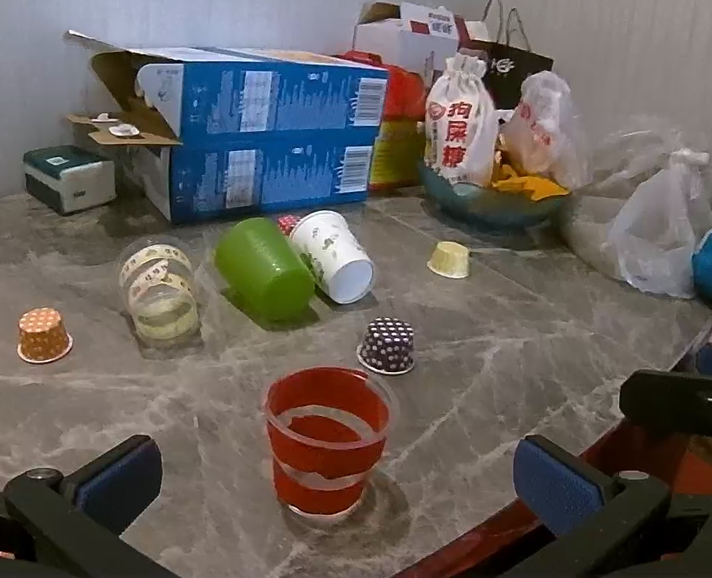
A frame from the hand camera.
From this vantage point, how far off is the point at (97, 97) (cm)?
73 cm.

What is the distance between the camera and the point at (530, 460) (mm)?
Estimated at 126 mm.

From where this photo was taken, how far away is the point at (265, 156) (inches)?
Somewhere near 27 in.

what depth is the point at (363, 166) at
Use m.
That's 0.79 m.

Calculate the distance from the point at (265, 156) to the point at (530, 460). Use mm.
Estimated: 613 mm.

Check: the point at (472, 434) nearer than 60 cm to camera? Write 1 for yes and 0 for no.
1

